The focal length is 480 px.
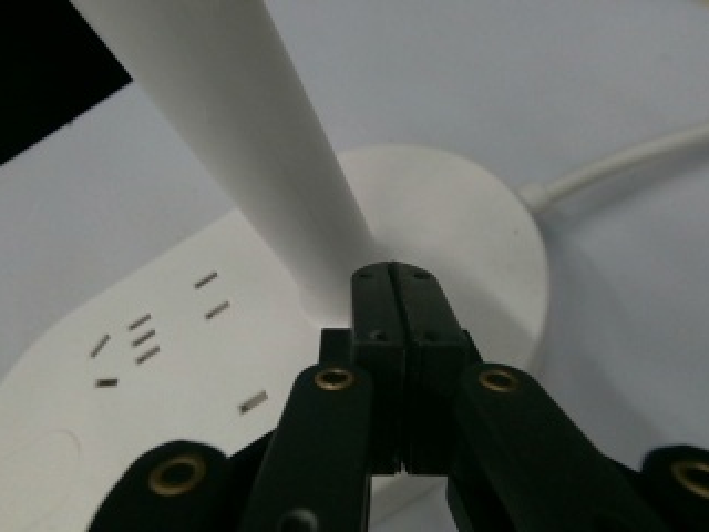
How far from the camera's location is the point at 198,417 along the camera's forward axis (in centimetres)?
12.8

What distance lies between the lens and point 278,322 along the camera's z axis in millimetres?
136

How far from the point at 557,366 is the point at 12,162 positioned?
0.33 meters

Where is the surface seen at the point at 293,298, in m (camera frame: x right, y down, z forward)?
(-0.018, 0.009, 0.139)

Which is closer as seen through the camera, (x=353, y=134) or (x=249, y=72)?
(x=249, y=72)

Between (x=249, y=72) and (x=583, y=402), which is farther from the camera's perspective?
(x=583, y=402)

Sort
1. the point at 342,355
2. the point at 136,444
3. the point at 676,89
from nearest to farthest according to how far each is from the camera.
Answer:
the point at 342,355 < the point at 136,444 < the point at 676,89

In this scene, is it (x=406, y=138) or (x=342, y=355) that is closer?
(x=342, y=355)

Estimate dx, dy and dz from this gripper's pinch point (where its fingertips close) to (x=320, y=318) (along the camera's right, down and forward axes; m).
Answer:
(-0.015, 0.007, 0.013)

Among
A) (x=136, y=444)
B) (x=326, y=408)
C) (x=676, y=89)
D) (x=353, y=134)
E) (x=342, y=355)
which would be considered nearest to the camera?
(x=326, y=408)

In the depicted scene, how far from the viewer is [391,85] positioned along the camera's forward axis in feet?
0.74

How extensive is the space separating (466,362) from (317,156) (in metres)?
0.04

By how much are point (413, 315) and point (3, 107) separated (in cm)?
36.0

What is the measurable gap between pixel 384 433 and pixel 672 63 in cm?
18.7

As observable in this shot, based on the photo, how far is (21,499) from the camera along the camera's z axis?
0.13 m

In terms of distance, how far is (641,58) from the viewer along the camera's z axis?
0.19 meters

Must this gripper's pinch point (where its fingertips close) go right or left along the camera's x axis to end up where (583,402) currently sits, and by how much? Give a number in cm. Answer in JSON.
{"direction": "right", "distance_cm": 5.6}

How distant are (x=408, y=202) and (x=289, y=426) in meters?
0.10

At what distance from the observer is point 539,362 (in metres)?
0.13

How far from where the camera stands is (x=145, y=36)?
0.198 feet

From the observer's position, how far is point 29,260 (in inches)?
9.28

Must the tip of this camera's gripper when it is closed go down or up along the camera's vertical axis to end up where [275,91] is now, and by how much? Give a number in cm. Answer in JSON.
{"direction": "up", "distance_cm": 3.3}

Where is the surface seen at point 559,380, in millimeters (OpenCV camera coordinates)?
(57, 32, 136)

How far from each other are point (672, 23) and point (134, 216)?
0.25m

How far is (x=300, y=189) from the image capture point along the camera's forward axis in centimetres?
8.7

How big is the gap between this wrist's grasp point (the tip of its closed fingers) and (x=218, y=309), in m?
0.06

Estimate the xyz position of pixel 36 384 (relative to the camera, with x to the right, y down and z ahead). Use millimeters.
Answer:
(-101, 38, 150)
